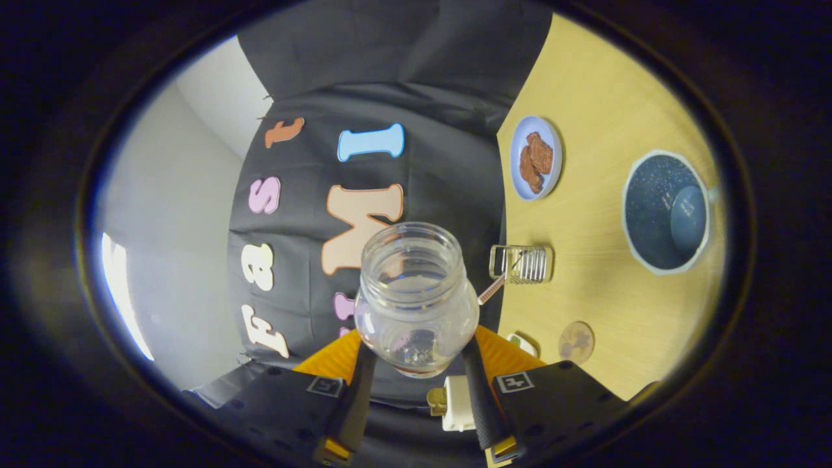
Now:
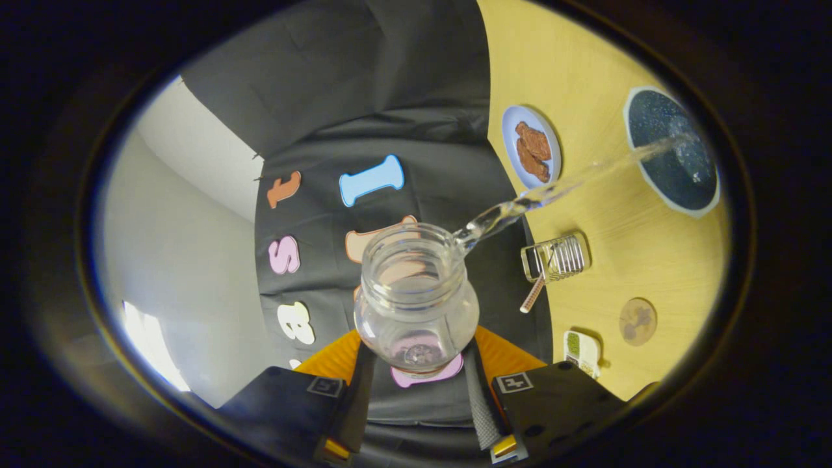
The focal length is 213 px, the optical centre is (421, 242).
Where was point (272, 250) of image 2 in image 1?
[254, 188]
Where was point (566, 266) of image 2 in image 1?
[528, 273]
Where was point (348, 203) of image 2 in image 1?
[342, 157]
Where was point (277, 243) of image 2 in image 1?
[261, 182]
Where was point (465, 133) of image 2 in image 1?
[476, 123]
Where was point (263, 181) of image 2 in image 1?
[266, 120]
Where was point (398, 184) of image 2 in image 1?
[395, 152]
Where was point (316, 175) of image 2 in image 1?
[319, 124]
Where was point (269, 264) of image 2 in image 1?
[247, 202]
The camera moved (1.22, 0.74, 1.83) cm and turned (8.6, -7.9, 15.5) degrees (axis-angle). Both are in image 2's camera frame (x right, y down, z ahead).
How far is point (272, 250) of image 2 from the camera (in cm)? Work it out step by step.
Same point in image 1: (254, 188)
Lens distortion: too large to triangulate
Depth by eye ≈ 92.8 cm
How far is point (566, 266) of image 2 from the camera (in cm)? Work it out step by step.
Same point in image 1: (528, 273)
Lens distortion: too large to triangulate
Depth by eye ≈ 27.8 cm
